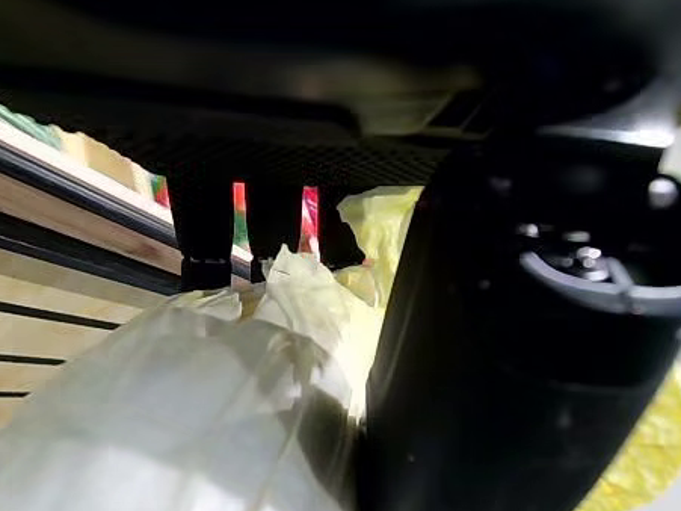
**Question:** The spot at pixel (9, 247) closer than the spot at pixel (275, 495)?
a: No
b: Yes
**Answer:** a

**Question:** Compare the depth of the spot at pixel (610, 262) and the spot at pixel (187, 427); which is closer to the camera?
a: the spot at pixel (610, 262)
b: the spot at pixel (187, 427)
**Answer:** a

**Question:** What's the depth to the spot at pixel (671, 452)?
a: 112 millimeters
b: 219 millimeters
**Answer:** a

